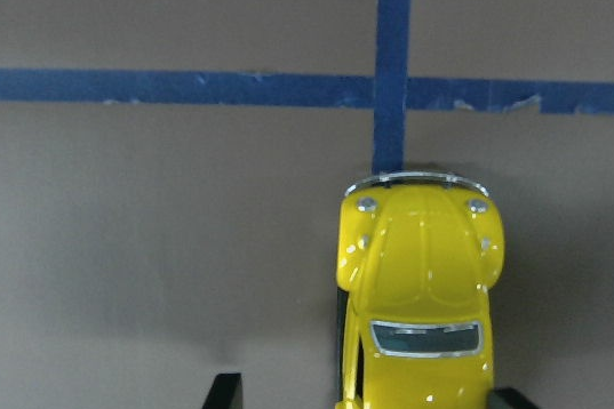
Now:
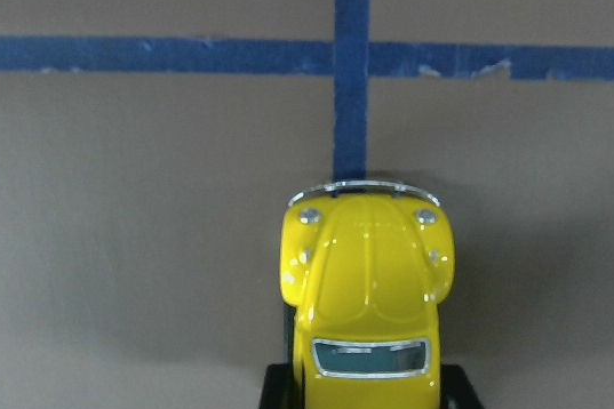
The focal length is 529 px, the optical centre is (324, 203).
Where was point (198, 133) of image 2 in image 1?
[247, 160]
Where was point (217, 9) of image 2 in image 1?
[267, 46]
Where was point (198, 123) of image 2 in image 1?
[247, 151]
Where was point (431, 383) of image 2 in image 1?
moved
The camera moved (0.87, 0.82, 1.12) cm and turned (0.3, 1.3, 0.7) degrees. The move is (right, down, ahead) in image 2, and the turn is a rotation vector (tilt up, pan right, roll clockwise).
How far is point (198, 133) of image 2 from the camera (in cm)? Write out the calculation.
In image 1: (247, 160)
Lens distortion: small
Without the rotation = (247, 160) rotated by (-0.3, -1.3, -0.7) degrees = (234, 164)
Disparity in x = 234 - 198 = 36 px
Pixels from centre = 234 - 324 = -90 px
Depth = (focal length * move right - pixels from centre * move ahead) / disparity = (529 * 0.87 - (-90) * 1.12) / 36 = (460.23 - (-100.8)) / 36 = 561.03 / 36 = 15.6 cm
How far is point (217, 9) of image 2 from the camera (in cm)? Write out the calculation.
In image 1: (267, 46)
Lens distortion: small
Without the rotation = (267, 46) rotated by (-0.3, -1.3, -0.7) degrees = (253, 49)
Disparity in y = 49 - 9 = 40 px
Pixels from centre = 49 - 203 = -154 px
Depth = (focal length * move down - pixels from centre * move ahead) / disparity = (529 * 0.82 - (-154) * 1.12) / 40 = (433.78 - (-172.48)) / 40 = 606.26 / 40 = 15.2 cm
